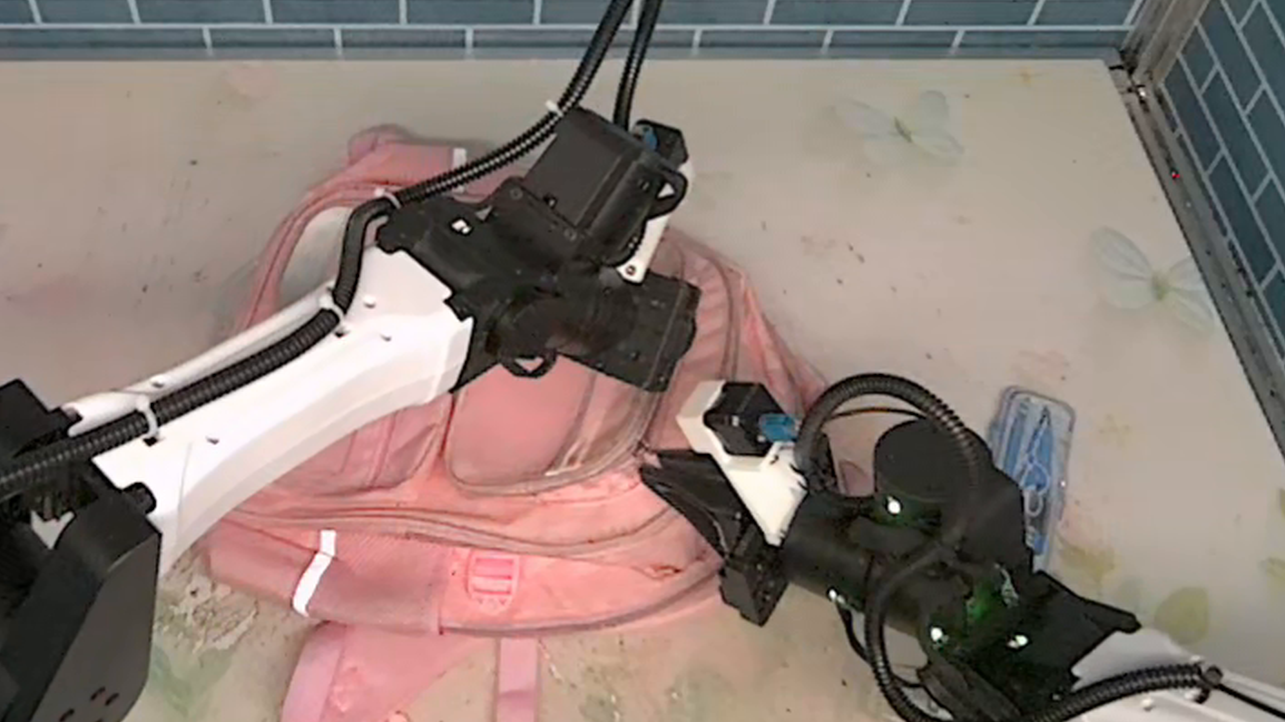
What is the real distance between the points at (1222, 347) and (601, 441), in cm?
56.2
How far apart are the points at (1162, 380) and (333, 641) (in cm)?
67.6
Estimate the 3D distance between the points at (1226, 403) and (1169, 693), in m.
0.527
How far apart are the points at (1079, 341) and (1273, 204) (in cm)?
21.5
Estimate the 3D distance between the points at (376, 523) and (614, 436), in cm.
17.2
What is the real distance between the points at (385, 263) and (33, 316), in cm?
56.6
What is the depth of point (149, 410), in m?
0.499
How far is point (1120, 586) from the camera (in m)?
0.919
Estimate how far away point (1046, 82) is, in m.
1.241
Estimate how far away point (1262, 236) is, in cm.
112.0
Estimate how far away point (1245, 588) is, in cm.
92.1
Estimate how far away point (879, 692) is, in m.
0.679
